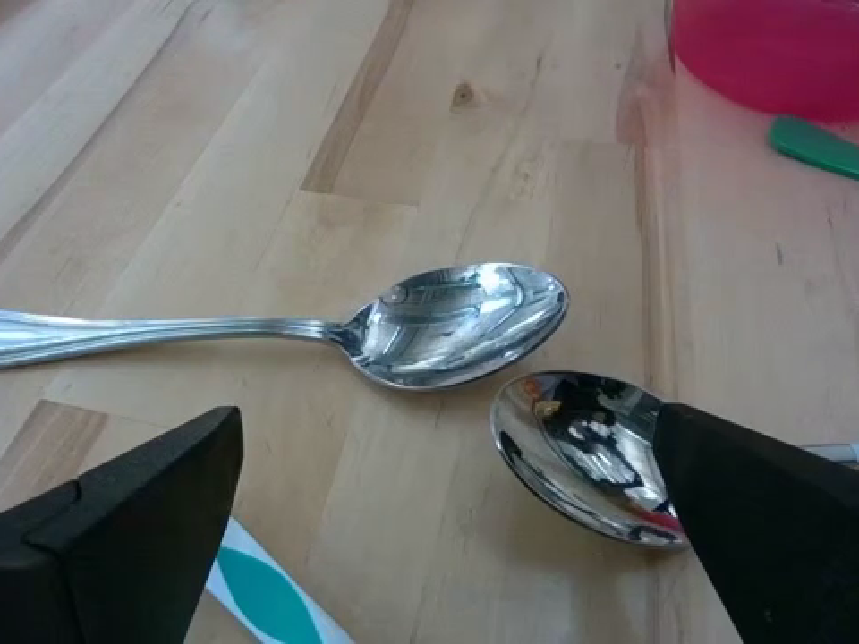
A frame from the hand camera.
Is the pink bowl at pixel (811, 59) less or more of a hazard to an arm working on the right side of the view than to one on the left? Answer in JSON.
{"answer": "more"}
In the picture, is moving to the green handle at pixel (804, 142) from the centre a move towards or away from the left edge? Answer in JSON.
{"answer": "away from"}
